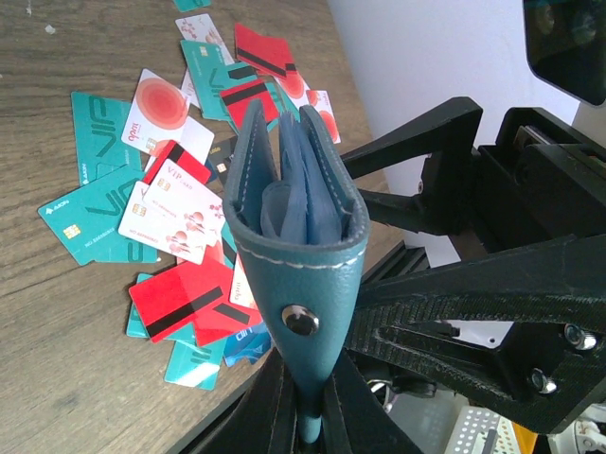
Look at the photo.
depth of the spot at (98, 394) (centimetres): 29.0
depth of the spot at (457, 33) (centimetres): 60.2
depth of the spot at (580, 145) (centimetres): 12.8
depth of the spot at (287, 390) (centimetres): 7.4
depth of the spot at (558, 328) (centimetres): 9.5
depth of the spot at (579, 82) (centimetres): 11.6
